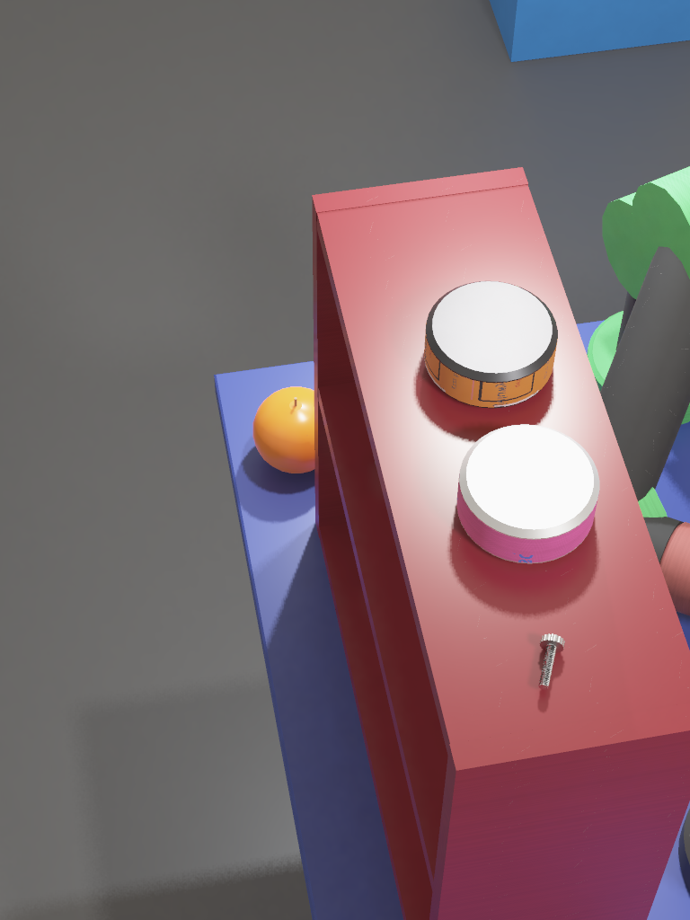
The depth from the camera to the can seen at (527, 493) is 1.10 m.
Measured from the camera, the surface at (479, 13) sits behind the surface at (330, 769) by 1.53 m.
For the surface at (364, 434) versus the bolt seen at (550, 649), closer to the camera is the bolt seen at (550, 649).
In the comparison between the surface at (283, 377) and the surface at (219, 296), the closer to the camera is the surface at (283, 377).
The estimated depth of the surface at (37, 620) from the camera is 2.33 m.
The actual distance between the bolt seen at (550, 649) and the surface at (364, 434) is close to 0.39 m.
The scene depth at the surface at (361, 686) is 1.51 m.
